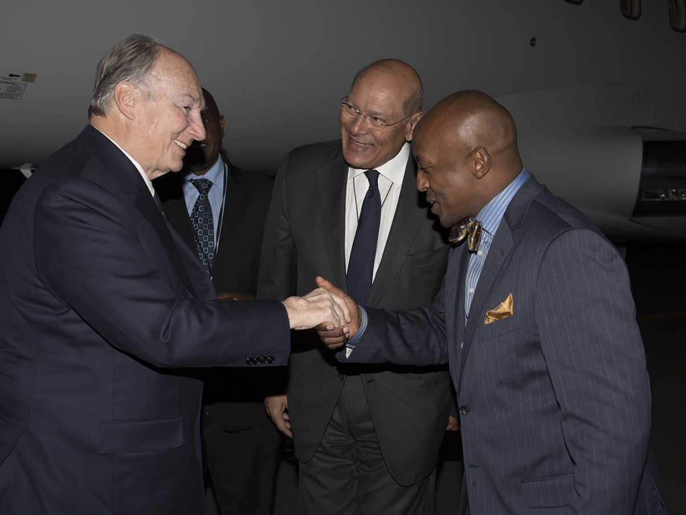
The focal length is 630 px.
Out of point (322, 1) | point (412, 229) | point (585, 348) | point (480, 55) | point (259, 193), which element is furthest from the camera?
point (480, 55)

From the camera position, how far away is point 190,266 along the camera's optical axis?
5.77 ft

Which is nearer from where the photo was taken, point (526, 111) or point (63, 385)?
point (63, 385)

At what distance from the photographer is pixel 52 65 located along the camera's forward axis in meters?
3.12

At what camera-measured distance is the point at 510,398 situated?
4.98 ft

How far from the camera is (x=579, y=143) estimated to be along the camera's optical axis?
16.7ft

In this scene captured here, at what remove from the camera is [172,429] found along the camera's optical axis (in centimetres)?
161

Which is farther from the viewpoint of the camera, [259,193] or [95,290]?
[259,193]

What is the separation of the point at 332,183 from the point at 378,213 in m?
0.21

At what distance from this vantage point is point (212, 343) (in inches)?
60.9

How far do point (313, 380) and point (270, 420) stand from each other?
1.65 ft

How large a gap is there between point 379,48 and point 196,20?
119cm

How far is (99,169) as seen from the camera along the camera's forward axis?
60.0 inches

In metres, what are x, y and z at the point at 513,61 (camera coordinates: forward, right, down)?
(4.68, 1.27, -1.46)

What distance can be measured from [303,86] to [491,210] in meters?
2.52

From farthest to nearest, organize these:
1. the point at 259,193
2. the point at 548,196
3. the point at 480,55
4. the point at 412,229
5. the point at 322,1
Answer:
the point at 480,55 > the point at 322,1 > the point at 259,193 > the point at 412,229 > the point at 548,196

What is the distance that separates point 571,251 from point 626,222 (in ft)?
14.5

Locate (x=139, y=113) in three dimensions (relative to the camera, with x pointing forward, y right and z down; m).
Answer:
(1.60, -0.52, -0.37)

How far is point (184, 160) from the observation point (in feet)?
8.68

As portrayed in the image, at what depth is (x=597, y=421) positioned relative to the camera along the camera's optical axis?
53.0 inches

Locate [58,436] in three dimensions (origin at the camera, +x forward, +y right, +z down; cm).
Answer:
(150, -68, 43)

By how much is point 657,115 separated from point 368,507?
4.98m

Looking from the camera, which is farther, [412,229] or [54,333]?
[412,229]
